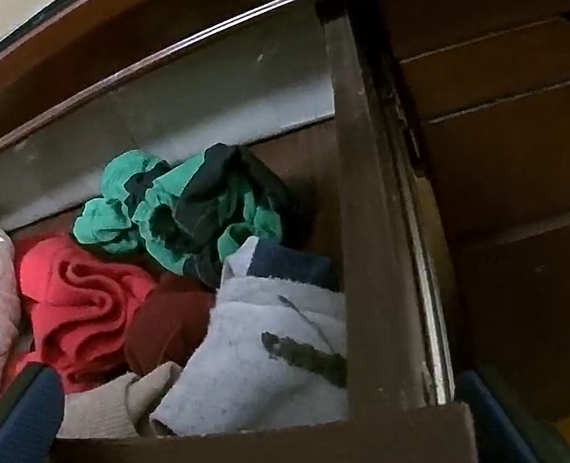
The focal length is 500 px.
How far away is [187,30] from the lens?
208 millimetres

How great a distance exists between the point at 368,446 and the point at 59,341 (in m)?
0.174

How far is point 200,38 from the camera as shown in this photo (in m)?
0.212

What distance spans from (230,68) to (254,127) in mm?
44

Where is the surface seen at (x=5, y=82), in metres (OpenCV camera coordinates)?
(-0.147, -0.079, 0.224)

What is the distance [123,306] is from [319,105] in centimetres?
16.5

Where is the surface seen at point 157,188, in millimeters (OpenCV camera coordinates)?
(-64, -22, 244)

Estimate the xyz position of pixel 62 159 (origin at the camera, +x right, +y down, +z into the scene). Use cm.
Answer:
(-15.8, -5.1, 32.6)

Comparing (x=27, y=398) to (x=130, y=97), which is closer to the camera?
(x=27, y=398)

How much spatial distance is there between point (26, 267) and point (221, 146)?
124 mm

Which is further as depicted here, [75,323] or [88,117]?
[88,117]

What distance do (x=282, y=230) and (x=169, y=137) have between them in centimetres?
12.6

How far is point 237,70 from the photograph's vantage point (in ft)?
0.902

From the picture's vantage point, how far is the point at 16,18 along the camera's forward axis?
0.213 metres

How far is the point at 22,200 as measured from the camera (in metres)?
0.358

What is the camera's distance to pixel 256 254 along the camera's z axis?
0.182m

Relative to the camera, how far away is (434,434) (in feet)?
0.249

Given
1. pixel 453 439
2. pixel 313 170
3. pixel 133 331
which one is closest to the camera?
pixel 453 439

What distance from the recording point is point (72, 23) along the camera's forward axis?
20.3 cm

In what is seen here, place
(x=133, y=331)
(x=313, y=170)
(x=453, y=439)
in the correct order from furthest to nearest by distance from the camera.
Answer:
1. (x=313, y=170)
2. (x=133, y=331)
3. (x=453, y=439)

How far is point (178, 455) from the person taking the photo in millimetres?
91

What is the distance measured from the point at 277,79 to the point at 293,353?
0.186 metres

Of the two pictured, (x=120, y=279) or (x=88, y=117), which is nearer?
(x=120, y=279)
